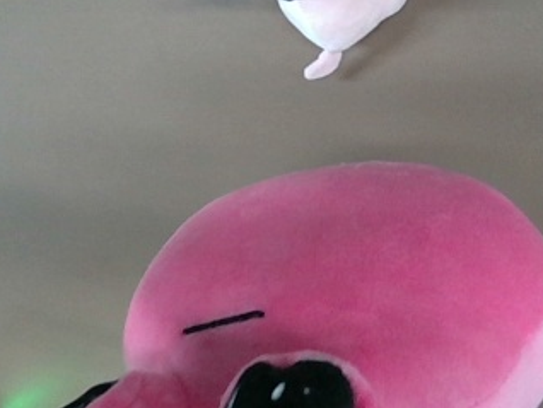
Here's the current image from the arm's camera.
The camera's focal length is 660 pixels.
how far away is pixel (374, 204) from the camera in this shot
Measure in cm.
Approximately 24.2 centimeters.

Calculate the distance from pixel (304, 185) to the toy at (379, 268). Measure in cm.
Approximately 6.3 centimeters.

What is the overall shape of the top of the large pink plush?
It is rounded, like a smooth dome.

Which has the larger distance to the camera, pixel (304, 185) or pixel (489, 253)?
Pixel (304, 185).

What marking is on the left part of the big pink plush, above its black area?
A short black line

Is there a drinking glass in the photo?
No, there is no drinking glass in view.

